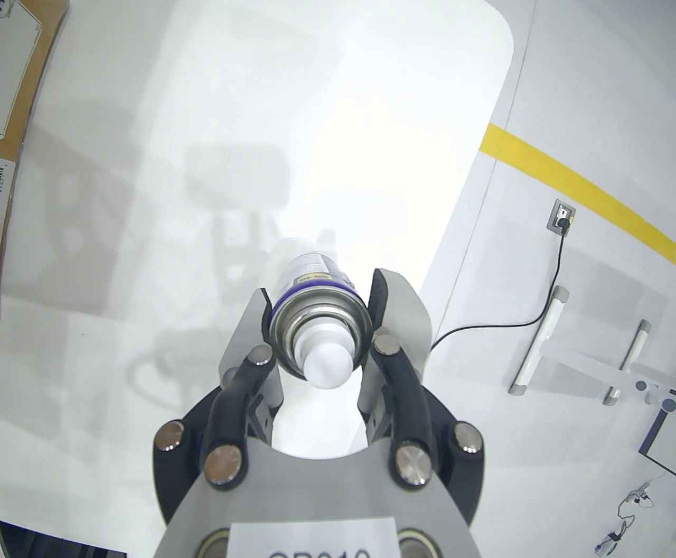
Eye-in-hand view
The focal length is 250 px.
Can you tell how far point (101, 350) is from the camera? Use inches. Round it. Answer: Roughly 8 in.
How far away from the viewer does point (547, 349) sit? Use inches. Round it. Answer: Point (547, 349) sits about 38 in away.
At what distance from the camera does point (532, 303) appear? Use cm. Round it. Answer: I'd estimate 95 cm.
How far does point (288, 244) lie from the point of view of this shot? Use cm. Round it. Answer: Close to 20 cm.
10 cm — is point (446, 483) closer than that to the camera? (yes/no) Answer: Yes.
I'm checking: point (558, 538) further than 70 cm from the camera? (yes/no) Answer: Yes.
